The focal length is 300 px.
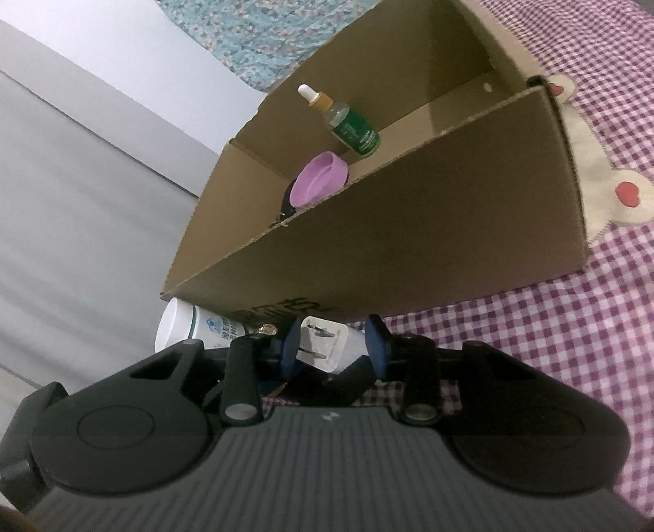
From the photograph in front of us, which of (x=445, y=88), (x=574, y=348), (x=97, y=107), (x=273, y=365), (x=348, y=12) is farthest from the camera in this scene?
(x=348, y=12)

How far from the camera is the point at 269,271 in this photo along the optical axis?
169 millimetres

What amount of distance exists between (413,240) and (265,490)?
4.26 inches

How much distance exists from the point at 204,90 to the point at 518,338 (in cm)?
134.0

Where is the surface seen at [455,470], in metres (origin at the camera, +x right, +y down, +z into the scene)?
(0.022, 0.038, 0.041)

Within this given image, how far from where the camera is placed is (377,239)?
0.426 feet

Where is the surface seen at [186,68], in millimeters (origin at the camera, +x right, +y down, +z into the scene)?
(-614, -794, 1026)

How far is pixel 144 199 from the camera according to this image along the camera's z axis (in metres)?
1.088

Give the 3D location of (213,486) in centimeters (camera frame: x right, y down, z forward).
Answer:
(-2.0, 3.8, 3.8)

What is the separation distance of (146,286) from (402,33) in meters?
1.197

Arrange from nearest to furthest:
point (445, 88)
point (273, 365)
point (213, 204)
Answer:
point (273, 365), point (445, 88), point (213, 204)

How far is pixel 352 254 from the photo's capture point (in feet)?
0.473

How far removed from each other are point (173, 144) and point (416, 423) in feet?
3.938

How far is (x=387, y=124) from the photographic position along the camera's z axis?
0.321 meters

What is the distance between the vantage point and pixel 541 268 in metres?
0.130

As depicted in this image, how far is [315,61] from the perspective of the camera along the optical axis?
0.864 ft

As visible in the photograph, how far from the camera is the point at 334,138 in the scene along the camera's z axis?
348 mm

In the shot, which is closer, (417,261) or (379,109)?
(417,261)

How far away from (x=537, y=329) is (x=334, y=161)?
26.8 cm

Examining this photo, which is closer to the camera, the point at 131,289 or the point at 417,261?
the point at 417,261

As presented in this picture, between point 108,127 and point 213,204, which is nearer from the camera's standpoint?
point 213,204

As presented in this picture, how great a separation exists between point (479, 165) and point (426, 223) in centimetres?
3.5

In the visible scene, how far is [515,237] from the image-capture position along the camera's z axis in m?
0.113
